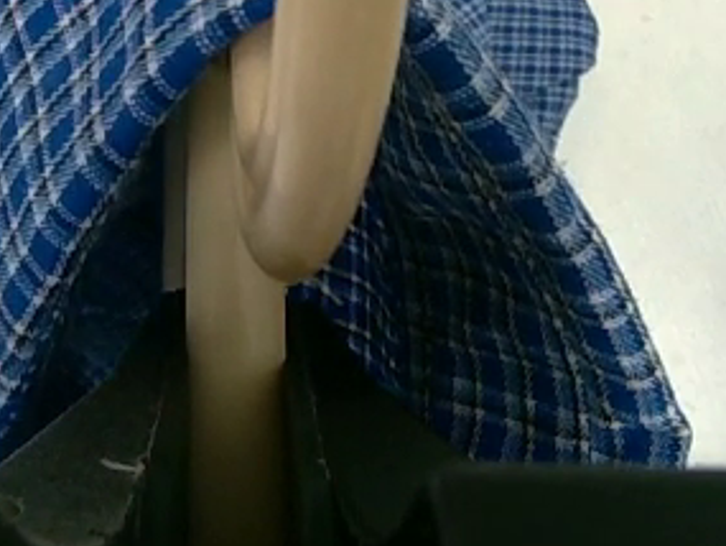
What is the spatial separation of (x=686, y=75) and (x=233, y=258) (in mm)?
336

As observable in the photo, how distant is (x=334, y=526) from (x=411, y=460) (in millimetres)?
21

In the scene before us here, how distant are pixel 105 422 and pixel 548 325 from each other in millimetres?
65

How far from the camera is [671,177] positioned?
1.329 feet

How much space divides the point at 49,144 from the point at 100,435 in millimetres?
42

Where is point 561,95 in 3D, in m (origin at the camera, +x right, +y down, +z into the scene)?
(0.076, -0.069, 0.397)

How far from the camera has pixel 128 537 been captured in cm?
6.7

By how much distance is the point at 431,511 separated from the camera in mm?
42

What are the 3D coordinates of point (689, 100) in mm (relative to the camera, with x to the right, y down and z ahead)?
(126, -68, 406)

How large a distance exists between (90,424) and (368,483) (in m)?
0.029

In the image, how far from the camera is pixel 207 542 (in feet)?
0.351

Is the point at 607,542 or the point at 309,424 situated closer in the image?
the point at 607,542

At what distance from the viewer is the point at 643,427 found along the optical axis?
13.1 cm

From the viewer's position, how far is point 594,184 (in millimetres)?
407

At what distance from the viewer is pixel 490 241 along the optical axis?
0.444 ft

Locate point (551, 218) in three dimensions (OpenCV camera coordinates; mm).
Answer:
(22, -7, 124)

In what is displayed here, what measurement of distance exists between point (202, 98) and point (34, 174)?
0.023 metres

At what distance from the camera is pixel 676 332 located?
40.2 cm

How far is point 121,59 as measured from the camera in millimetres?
111
